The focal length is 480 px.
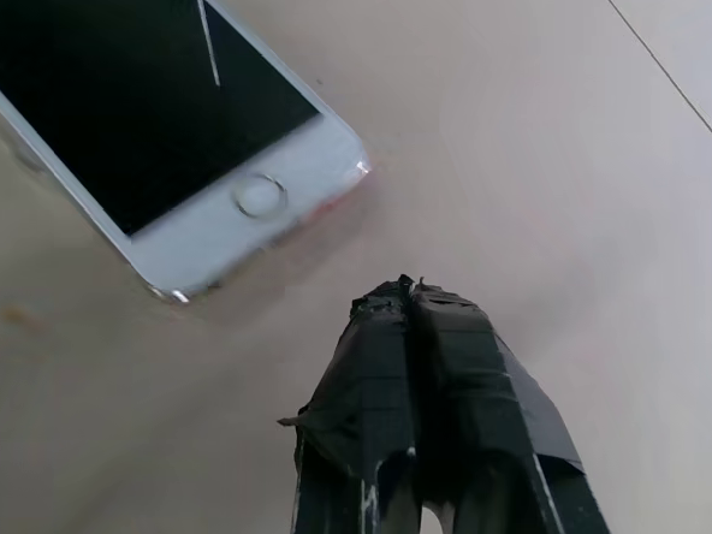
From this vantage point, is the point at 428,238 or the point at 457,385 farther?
the point at 428,238

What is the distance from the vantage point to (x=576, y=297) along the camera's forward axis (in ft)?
0.41

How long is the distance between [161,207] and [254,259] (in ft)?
0.08

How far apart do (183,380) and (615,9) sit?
0.20 meters

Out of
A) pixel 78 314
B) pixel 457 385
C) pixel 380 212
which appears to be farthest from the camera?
pixel 380 212

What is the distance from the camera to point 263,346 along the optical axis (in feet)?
0.35

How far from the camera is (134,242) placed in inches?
3.92

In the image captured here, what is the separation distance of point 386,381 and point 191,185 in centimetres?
6.9

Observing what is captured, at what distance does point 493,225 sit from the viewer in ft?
0.42

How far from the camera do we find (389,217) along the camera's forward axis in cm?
12.2

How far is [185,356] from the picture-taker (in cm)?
10.1

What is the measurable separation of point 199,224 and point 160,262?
0.01 meters

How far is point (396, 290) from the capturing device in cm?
9.4

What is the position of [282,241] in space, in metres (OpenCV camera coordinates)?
(-0.018, -0.006, 0.114)

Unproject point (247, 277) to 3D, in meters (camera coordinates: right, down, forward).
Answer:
(-0.025, 0.002, 0.110)

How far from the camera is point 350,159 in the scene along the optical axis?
0.12m

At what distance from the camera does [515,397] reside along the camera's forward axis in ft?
0.20

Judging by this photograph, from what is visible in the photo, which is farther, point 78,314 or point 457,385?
point 78,314

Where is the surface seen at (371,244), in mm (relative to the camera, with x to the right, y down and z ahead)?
(4, -6, 119)

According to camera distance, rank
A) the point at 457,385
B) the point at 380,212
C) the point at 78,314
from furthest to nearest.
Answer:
the point at 380,212 → the point at 78,314 → the point at 457,385
